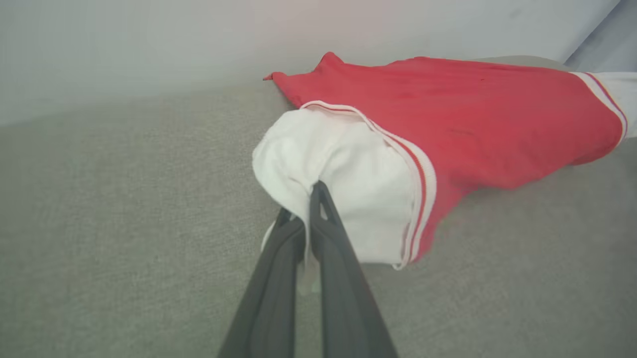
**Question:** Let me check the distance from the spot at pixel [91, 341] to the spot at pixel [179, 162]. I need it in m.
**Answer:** 0.149 meters

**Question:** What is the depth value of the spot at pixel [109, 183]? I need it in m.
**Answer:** 0.214 meters

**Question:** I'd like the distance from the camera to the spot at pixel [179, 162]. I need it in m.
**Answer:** 0.235 meters

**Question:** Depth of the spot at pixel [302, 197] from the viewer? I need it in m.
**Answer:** 0.095 meters

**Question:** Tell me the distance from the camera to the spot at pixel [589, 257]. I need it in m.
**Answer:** 0.217 meters

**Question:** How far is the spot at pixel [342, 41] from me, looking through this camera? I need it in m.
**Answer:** 0.518 meters

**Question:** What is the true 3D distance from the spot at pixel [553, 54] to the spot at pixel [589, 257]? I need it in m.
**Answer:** 0.935 meters

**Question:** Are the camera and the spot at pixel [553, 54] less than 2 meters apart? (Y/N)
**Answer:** Y

